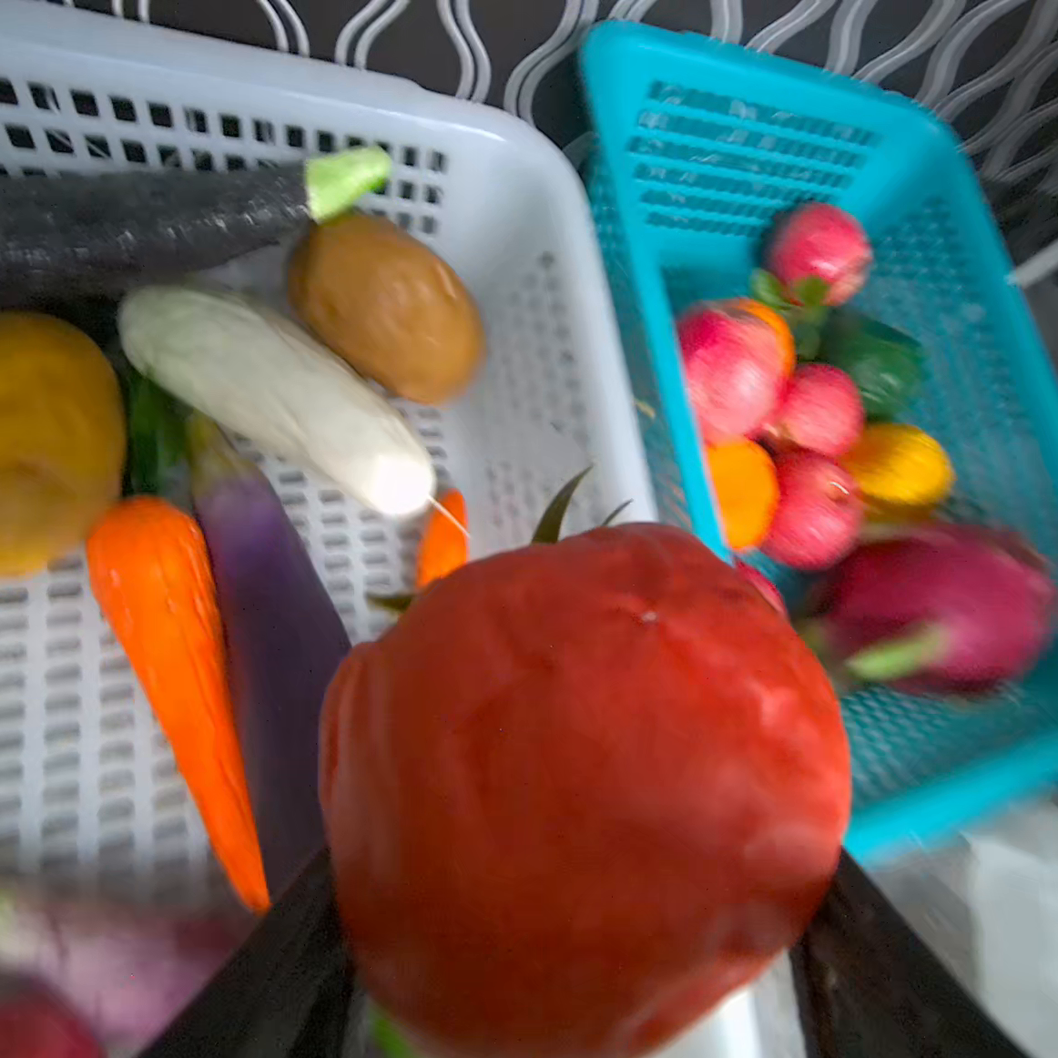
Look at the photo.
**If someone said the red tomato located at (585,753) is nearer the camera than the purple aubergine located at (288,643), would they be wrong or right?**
Right.

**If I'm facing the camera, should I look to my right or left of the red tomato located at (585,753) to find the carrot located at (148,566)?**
Right.

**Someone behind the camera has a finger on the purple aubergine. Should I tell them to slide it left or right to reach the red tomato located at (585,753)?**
Right.

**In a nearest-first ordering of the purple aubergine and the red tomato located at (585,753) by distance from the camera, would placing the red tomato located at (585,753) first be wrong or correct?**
Correct.

